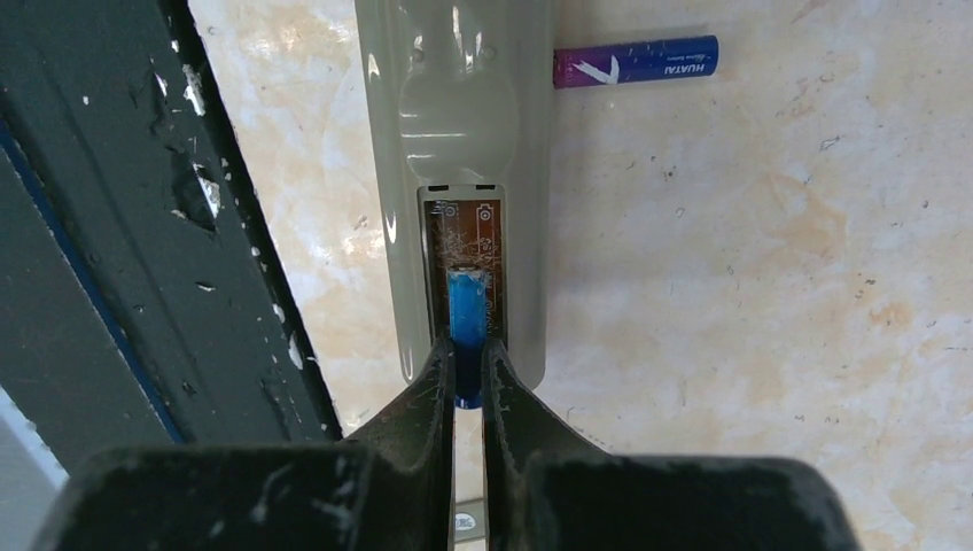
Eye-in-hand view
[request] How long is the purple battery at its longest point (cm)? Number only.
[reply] 4.3
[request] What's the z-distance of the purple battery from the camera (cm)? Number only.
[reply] 12.9
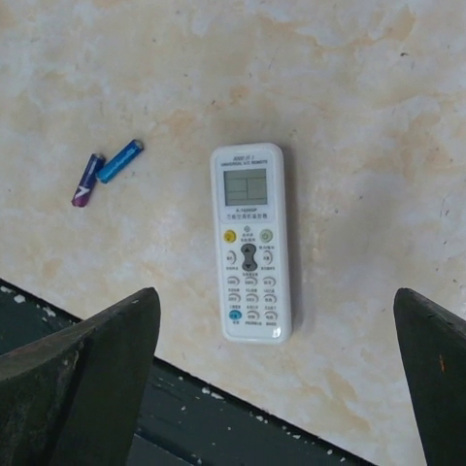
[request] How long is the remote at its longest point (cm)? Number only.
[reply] 12.9
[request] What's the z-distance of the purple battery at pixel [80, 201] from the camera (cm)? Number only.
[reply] 32.2
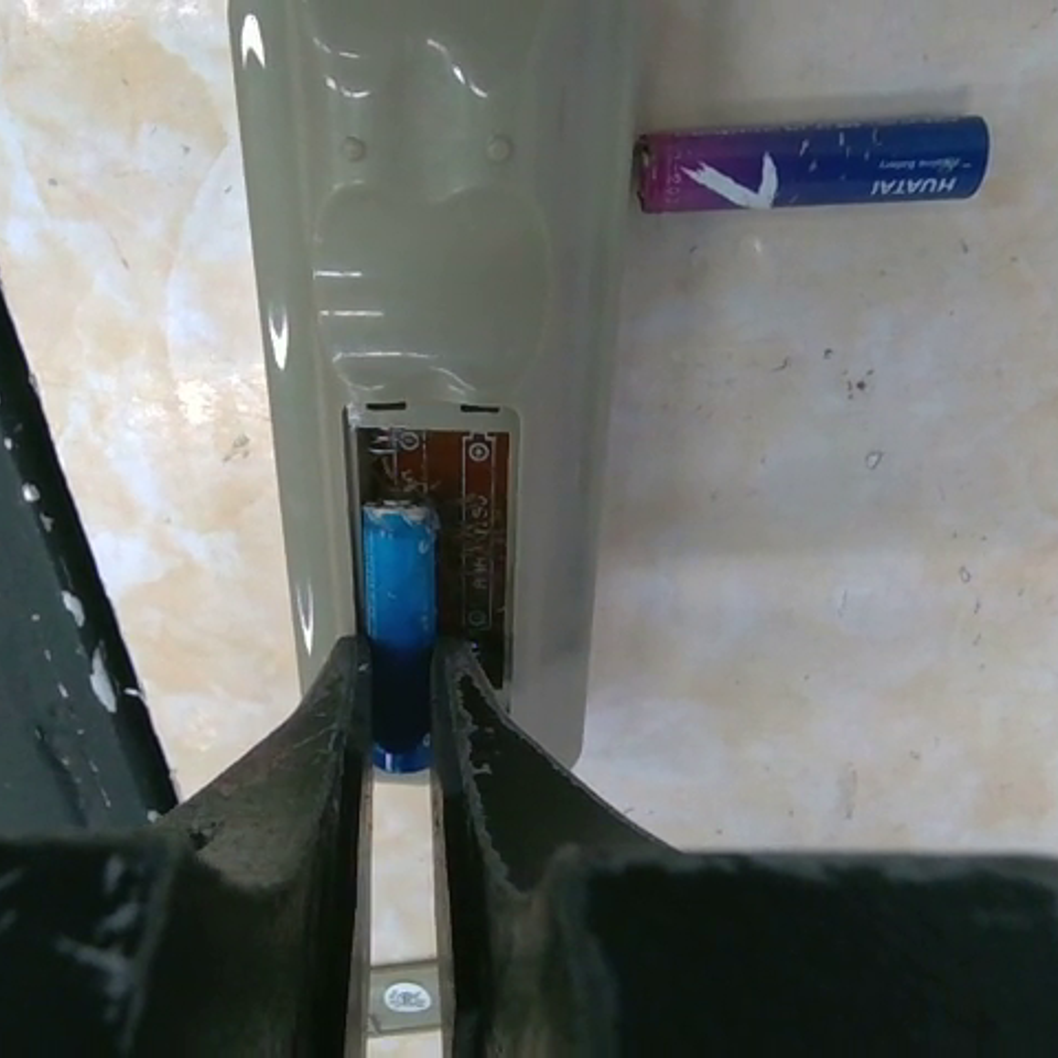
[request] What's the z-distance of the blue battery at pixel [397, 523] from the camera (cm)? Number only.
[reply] 13.3
